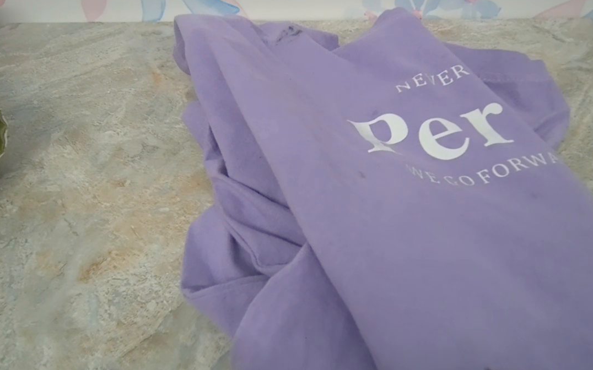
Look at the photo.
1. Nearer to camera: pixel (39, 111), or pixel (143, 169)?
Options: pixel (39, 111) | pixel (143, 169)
pixel (143, 169)
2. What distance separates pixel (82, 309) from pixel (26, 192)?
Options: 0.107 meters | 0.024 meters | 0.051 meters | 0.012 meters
0.107 meters
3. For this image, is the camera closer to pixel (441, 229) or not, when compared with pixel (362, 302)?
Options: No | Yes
No
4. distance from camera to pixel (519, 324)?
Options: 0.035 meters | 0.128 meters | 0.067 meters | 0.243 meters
0.128 meters
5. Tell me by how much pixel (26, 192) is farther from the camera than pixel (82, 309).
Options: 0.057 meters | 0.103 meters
0.057 meters
